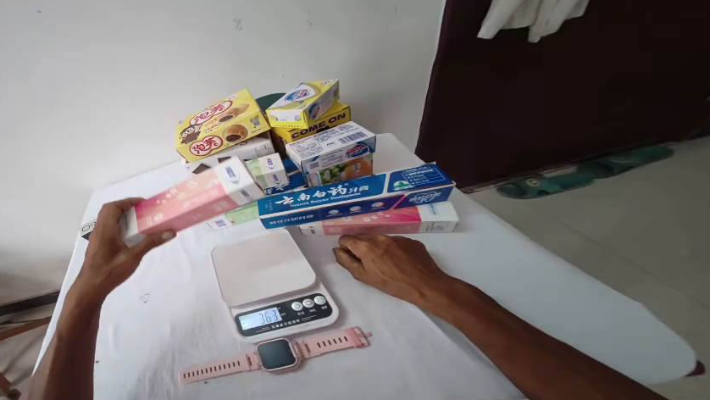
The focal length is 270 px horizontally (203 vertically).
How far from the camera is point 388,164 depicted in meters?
0.59

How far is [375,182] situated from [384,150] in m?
0.21

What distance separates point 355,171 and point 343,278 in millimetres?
202

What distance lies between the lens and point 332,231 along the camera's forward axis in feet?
1.44

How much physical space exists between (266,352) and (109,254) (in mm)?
236

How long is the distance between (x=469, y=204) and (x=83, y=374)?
1.814ft

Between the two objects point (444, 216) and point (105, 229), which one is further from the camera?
point (444, 216)

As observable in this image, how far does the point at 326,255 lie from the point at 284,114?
0.884ft

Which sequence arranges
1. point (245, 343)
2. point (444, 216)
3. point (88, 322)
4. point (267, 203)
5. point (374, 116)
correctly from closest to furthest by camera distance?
1. point (88, 322)
2. point (245, 343)
3. point (267, 203)
4. point (444, 216)
5. point (374, 116)

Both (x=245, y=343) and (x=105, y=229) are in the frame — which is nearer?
(x=105, y=229)

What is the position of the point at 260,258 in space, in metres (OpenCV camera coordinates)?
(-0.119, 0.109, 0.370)

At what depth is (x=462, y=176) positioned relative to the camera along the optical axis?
1.36 metres

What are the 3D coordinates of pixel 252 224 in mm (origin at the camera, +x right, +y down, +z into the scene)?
(-163, 54, 458)

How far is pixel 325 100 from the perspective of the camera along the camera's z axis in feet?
1.38

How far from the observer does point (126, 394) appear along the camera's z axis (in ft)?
0.78

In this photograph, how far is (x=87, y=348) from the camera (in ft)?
0.59

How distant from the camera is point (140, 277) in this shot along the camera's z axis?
0.37m

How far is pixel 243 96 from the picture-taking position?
1.418 feet

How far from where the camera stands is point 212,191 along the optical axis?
262 millimetres

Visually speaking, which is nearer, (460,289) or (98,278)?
(98,278)

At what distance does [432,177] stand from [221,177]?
0.26 metres

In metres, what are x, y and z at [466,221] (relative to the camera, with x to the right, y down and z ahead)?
(0.131, 0.040, 0.467)

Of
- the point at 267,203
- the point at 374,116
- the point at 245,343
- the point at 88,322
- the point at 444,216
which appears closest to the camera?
the point at 88,322
